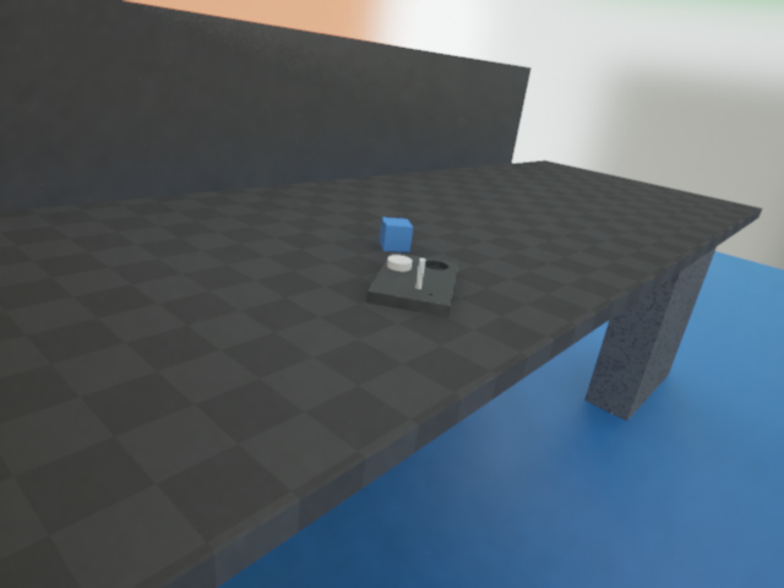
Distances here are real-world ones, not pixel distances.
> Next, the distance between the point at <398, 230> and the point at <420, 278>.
168 millimetres
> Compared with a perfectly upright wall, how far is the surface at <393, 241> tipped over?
0°
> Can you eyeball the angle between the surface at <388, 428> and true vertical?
90°
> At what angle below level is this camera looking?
23°
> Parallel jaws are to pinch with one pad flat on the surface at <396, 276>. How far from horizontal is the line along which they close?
89°
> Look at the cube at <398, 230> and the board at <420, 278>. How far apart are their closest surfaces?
42 millimetres
